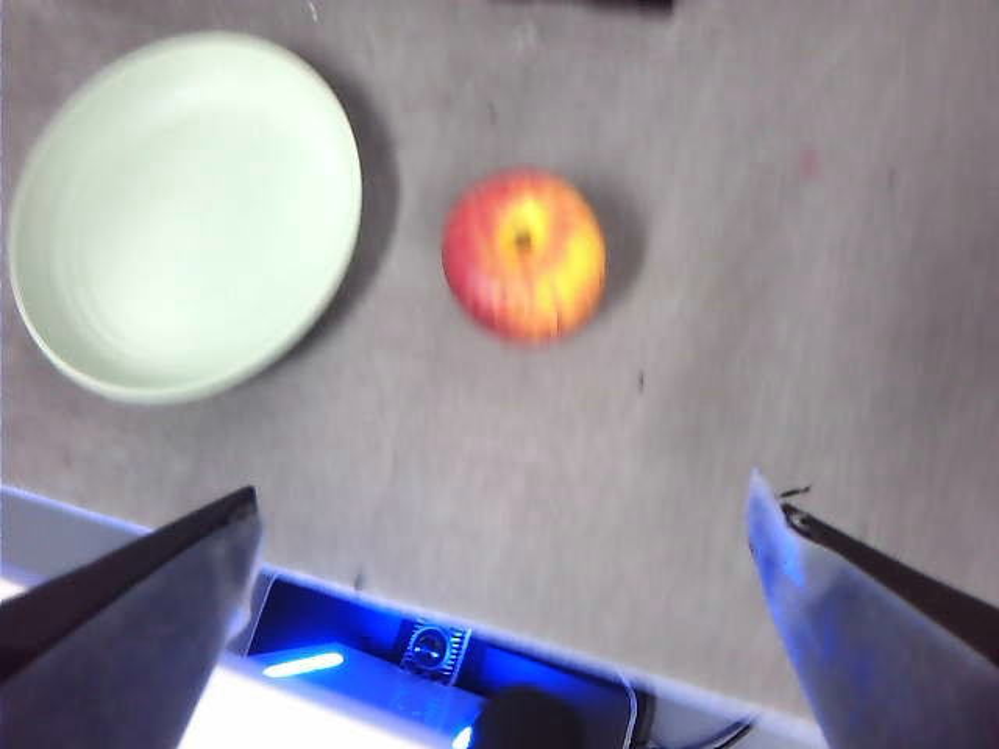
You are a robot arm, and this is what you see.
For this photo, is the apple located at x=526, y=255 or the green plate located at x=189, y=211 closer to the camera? the apple
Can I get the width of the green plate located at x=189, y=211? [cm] roughly 20.1 cm
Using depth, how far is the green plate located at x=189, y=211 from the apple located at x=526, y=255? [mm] roughly 214 mm
